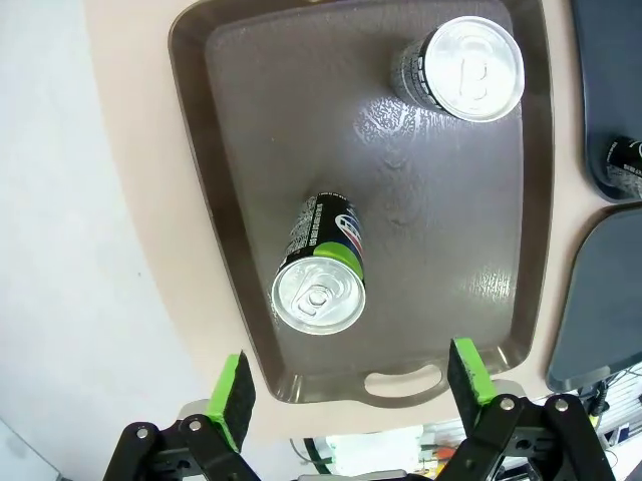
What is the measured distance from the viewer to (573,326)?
14.04 inches

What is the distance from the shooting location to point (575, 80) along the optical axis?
243mm

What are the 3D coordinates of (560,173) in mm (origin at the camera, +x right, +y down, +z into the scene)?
(222, -66, 282)

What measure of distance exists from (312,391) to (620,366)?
0.46 m

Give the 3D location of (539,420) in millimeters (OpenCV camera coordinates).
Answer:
(69, 56, 92)

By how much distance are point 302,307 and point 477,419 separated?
0.12 m

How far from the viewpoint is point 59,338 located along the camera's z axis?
3.761 feet

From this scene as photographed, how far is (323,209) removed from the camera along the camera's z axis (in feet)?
0.82

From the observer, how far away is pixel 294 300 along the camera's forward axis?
7.87 inches

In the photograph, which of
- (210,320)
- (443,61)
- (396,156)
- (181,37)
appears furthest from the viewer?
(210,320)

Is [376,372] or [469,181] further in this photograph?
[376,372]

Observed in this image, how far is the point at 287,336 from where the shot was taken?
35.8cm

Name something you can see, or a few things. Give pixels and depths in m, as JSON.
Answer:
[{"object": "brown tray", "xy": [421, 200], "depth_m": 0.294}]

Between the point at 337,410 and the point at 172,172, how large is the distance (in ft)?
1.09

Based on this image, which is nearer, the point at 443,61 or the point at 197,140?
the point at 443,61

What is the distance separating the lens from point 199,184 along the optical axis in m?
0.29

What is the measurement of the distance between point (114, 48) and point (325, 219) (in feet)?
0.76

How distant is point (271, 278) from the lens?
0.33 m
